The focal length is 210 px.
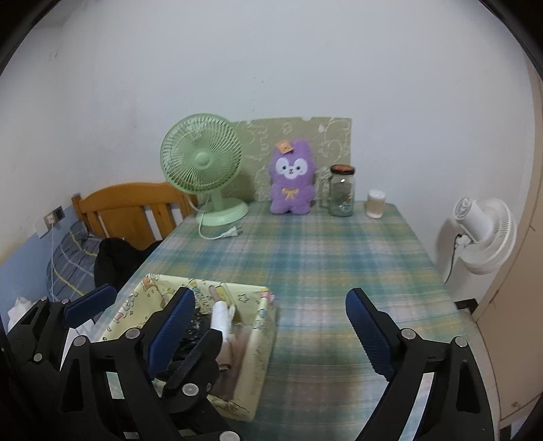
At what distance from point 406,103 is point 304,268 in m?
0.60

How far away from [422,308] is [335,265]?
20.0cm

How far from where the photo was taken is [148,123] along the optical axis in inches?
24.29

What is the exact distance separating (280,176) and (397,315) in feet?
1.53

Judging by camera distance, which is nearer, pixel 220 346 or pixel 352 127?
pixel 220 346

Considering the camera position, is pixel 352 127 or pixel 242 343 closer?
pixel 242 343

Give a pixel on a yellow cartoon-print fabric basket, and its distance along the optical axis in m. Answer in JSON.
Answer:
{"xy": [259, 352], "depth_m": 0.190}

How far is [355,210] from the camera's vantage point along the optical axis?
2.007 ft

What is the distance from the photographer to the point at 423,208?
62.6 cm

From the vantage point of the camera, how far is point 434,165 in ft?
1.76

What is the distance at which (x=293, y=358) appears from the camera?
0.836ft

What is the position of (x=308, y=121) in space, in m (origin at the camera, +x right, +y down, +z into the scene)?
(0.118, -0.341, 0.565)

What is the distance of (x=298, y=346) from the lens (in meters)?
0.27

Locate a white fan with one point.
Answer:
(482, 230)

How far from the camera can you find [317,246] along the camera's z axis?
476 millimetres

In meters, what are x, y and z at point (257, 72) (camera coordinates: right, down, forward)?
(-0.038, -0.493, 0.497)

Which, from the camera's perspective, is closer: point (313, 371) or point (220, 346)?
point (220, 346)

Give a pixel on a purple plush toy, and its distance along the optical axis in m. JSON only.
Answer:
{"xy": [293, 185], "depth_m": 0.579}

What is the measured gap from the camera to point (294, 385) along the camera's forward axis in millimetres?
218

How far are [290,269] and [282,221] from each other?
0.680 feet
